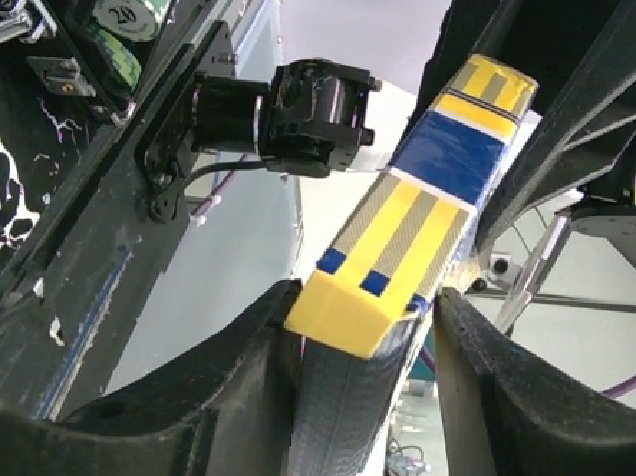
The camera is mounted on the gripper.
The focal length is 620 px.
nearer the camera, the spot at 98,301 or the spot at 455,439 = the spot at 455,439
range the spot at 597,341 to the spot at 139,320 = 308.7 cm
viewer distance to the spot at 358,33 = 78.2 cm
nearest to cam (the spot at 391,357|the spot at 139,320) = the spot at 391,357
the spot at 358,33 → the spot at 391,357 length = 73.2 cm
direct distance the spot at 455,439–the spot at 98,301 = 36.5 cm
depth reading for the spot at 597,341 = 309.7 cm
